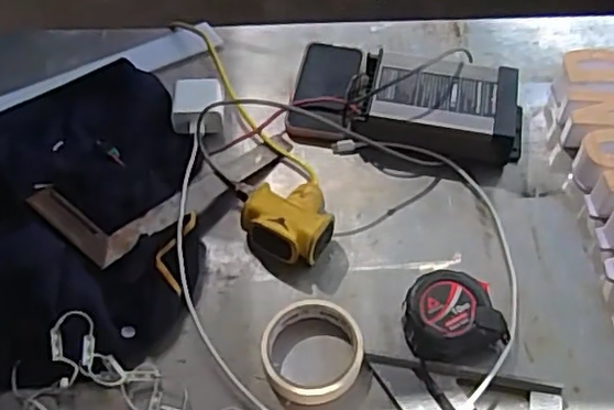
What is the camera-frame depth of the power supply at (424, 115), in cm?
76.8
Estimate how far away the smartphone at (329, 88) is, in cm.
79.3
